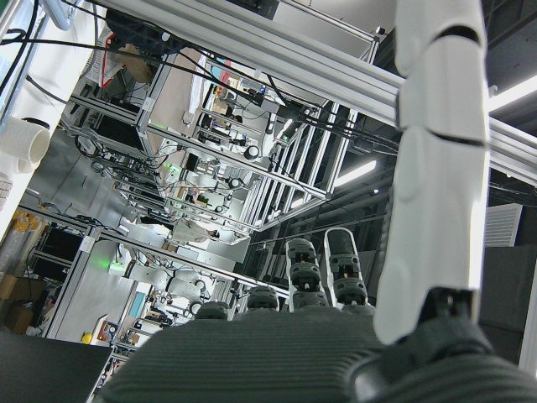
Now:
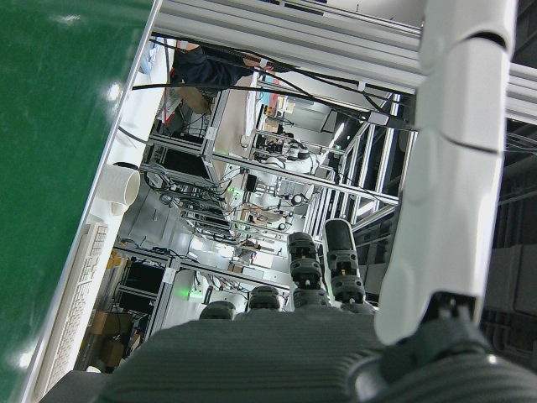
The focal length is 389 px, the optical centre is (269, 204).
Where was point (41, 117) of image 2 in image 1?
out of view
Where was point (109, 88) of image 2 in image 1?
out of view
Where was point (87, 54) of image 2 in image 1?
out of view
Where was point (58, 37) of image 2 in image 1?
out of view
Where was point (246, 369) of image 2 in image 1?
on the gripper
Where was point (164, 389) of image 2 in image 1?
on the gripper
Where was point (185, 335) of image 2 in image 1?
on the gripper
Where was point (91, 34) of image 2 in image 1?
out of view
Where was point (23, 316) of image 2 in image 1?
out of view
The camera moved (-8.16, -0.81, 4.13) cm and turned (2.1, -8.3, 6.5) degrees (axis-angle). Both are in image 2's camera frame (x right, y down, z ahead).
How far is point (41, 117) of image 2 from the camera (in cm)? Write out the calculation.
Same point in image 1: out of view, so can't triangulate
Depth: about 21.6 cm
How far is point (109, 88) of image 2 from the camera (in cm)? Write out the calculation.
Same point in image 1: out of view, so can't triangulate
Depth: about 29.4 cm
